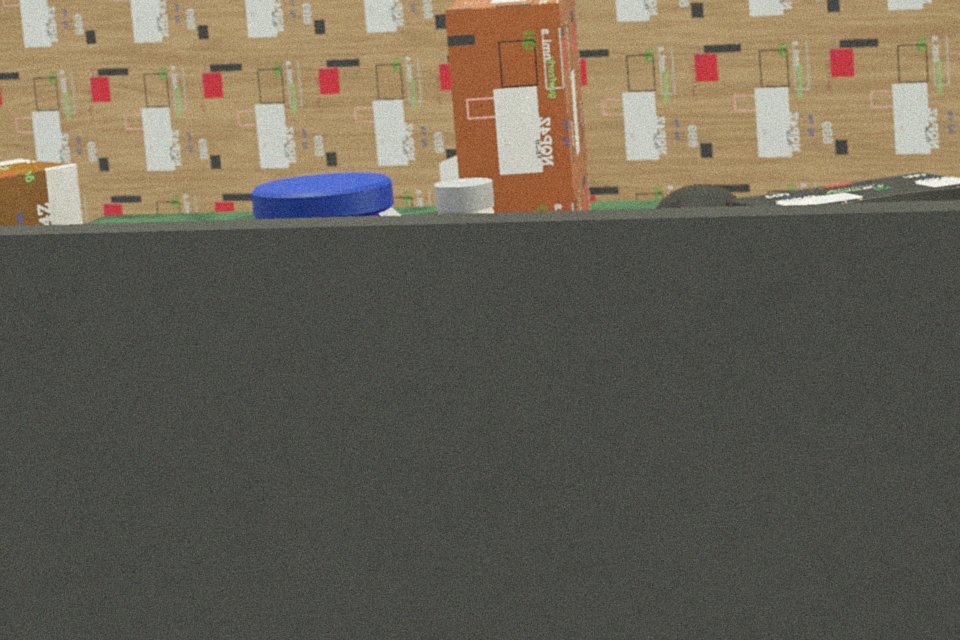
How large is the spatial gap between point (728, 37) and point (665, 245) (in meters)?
3.820

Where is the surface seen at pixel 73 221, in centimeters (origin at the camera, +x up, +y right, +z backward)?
(5.6, -23.3, -166.7)

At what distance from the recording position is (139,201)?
5183 mm

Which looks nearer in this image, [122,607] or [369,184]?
[122,607]

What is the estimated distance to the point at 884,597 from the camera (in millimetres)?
896

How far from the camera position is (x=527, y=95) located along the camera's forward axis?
5.276ft

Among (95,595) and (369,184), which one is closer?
(95,595)

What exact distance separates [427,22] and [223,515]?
12.991ft

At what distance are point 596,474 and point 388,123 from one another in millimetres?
4056

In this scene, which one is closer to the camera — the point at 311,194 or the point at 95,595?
the point at 95,595

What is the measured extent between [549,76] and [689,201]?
17.3 cm

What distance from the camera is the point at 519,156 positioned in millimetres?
1615

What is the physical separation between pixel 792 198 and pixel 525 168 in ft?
0.487

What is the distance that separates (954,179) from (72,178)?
49.9 centimetres

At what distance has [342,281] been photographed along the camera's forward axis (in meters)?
0.936

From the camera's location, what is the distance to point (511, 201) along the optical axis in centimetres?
162.0

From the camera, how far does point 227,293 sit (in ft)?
3.119

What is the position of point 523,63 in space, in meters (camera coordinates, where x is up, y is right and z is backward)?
(0.141, 0.024, -1.605)

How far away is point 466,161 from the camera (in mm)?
1618

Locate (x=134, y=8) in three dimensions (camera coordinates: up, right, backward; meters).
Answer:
(0.547, -0.607, -5.109)

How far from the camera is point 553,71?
160.4cm
